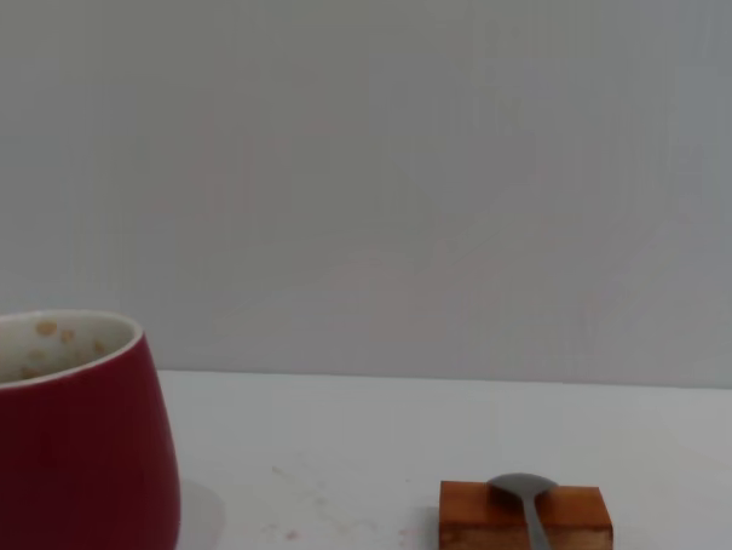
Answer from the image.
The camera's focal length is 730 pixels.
1. Give me the depth of the spot at pixel (722, 294).
A. 214 mm
B. 407 mm
B. 407 mm
2. What's the distance to the spot at pixel (546, 401) from the camera position?
A. 670 mm
B. 249 mm
C. 152 mm
D. 408 mm
D. 408 mm
3. Estimate the camera's range to the spot at pixel (173, 187).
A. 429 mm
B. 217 mm
A. 429 mm
4. Depth estimate for the spot at pixel (426, 82), please.
A. 607 mm
B. 393 mm
B. 393 mm
5. In this picture, how far from the camera is the spot at pixel (489, 376)?
A. 159 mm
B. 439 mm
C. 264 mm
B. 439 mm
